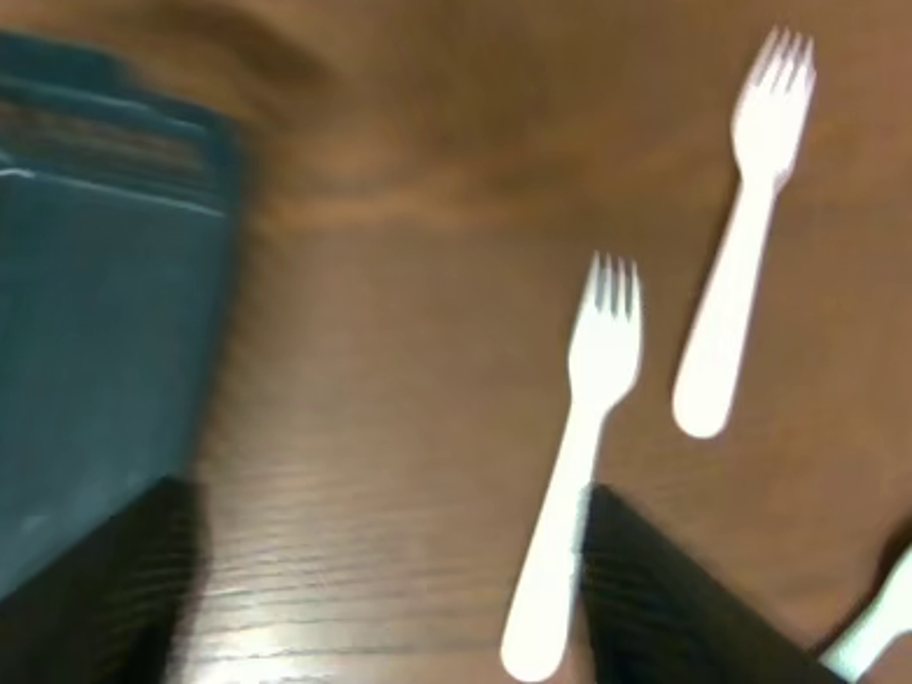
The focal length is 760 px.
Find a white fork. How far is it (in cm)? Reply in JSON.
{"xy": [770, 113], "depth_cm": 31.8}
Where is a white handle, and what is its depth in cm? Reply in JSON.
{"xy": [719, 330], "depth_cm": 30.5}
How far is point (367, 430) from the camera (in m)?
0.30
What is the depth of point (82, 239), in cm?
30.1
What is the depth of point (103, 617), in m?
0.07
